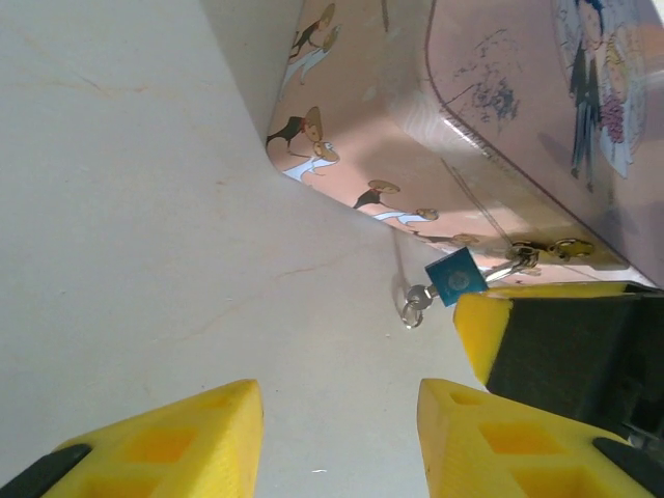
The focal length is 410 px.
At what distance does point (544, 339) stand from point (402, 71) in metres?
0.104

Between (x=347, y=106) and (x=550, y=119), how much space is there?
0.078 m

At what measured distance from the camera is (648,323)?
4.95 inches

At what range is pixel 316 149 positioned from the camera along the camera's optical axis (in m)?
0.148

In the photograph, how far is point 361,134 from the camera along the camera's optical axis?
5.05 inches

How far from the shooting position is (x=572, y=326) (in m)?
0.138

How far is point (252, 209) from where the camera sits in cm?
16.7

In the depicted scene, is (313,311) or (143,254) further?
(313,311)

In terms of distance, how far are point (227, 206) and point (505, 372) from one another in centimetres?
12.4

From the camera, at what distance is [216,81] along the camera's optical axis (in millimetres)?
160

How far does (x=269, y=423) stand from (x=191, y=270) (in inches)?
2.75

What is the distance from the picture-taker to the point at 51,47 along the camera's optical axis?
0.416 feet

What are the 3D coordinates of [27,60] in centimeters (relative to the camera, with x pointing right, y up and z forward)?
(-9.3, 5.7, 12.3)

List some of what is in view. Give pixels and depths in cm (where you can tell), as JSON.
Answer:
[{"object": "pink tin", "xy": [415, 135], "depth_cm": 12.0}, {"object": "blue padlock", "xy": [454, 275], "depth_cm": 19.4}, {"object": "small silver ring", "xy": [413, 306]}]

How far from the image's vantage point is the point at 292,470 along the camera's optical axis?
170mm

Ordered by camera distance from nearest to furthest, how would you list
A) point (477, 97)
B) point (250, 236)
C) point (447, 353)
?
point (477, 97)
point (250, 236)
point (447, 353)

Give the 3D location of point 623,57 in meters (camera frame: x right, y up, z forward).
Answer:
(0.149, 0.098, 0.207)

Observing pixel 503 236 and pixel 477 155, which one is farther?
pixel 503 236
